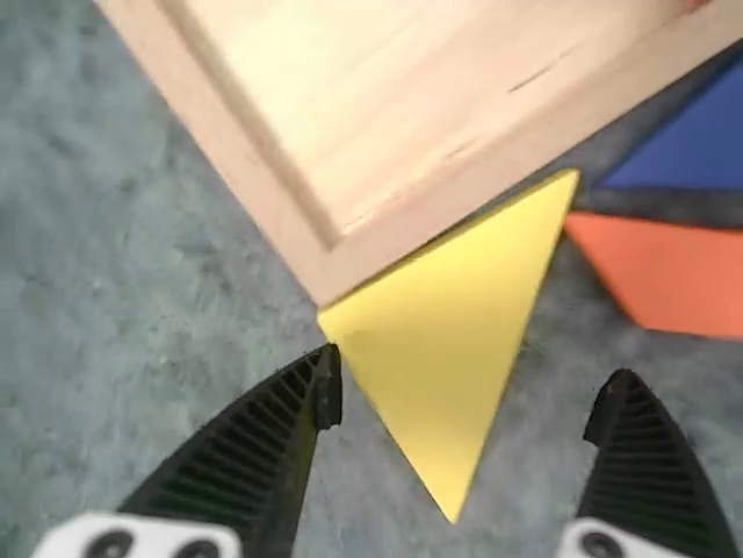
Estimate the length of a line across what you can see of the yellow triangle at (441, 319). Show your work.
Physical span ~ 4.5 cm
Edges: (355, 289), (519, 348)
Apparent span = sqrt((519 - 355)**2 + (348 - 289)**2) = 174 px
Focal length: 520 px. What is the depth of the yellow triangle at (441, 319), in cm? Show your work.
Depth = focal length * physical span / apparent span = 520 * 4.5 / 174 = 13.4 cm
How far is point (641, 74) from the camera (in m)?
0.119
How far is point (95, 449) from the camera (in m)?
0.146
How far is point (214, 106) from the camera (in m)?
0.121
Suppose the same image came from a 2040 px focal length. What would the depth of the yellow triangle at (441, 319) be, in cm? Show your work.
Depth = focal length * physical span / apparent span = 2040 * 4.5 / 174 = 52.8 cm
